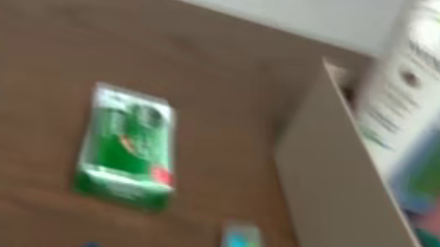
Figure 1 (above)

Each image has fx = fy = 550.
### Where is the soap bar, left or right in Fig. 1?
Left

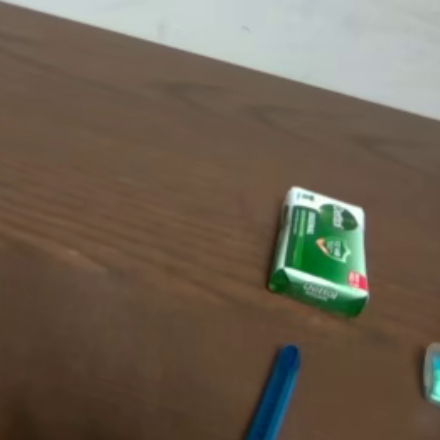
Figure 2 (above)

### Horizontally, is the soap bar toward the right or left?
Right

